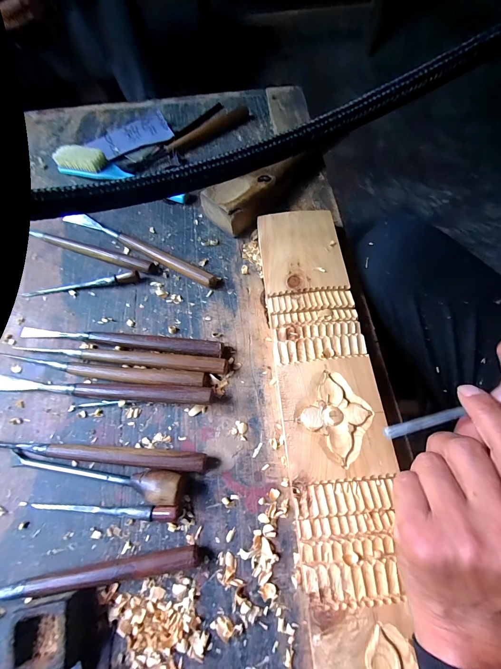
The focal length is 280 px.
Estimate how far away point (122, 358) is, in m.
0.32
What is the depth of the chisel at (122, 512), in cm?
27.2
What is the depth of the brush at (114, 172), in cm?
43.5
